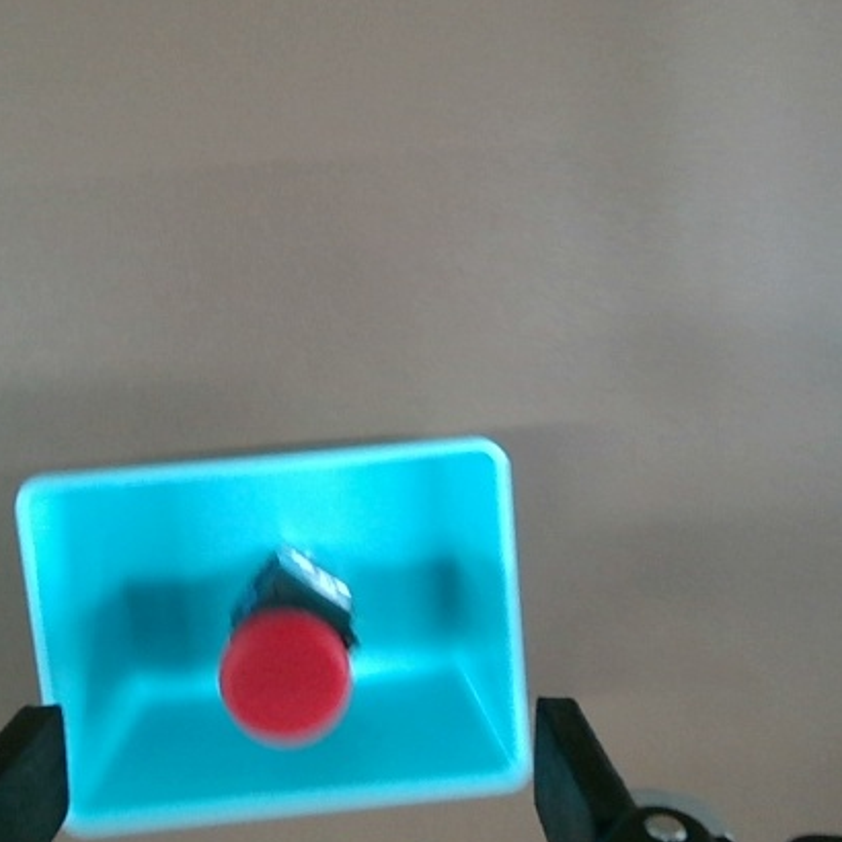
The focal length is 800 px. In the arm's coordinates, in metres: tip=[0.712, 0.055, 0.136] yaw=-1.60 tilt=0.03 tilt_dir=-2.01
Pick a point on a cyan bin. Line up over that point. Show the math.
Cyan bin: pixel (62, 594)
Where the gripper would land: (319, 540)
Offset right in the image ≈ -0.082 m
Offset up in the image ≈ -0.001 m
Image right, in the arm's axes = (cos(yaw), sin(yaw)) = (cos(-1.60), sin(-1.60)) = (-0.029, -1.000)
Image up, in the arm's axes = (-sin(yaw), cos(yaw)) = (1.000, -0.029)
Move = offset right × image right + offset up × image up = -0.082 × (-0.029, -1.000) + (-0.001) × (1.000, -0.029) = (0.001, 0.082) m
Goal = tip + move = (0.712, 0.055) + (0.001, 0.082) = (0.713, 0.137) m
Distance to move = √(0.001² + 0.082²) = 0.082 m
Lined up before the move (within 0.02 m)? 0.082 ≥ 0.02, so no
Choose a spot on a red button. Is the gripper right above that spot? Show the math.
Red button: pixel (286, 670)
Where the gripper would land: (319, 540)
Offset right in the image ≈ -0.009 m
Offset up in the image ≈ -0.018 m
Image right, in the arm's axes = (cos(yaw), sin(yaw)) = (cos(-1.60), sin(-1.60)) = (-0.029, -1.000)
Image up, in the arm's axes = (-sin(yaw), cos(yaw)) = (1.000, -0.029)
Move = offset right × image right + offset up × image up = -0.009 × (-0.029, -1.000) + (-0.018) × (1.000, -0.029) = (-0.018, 0.010) m
Goal = tip + move = (0.712, 0.055) + (-0.018, 0.010) = (0.694, 0.065) m
Distance to move = √((-0.018)² + 0.010²) = 0.021 m
Lined up (within 0.02 m)? 0.021 ≥ 0.02, so no
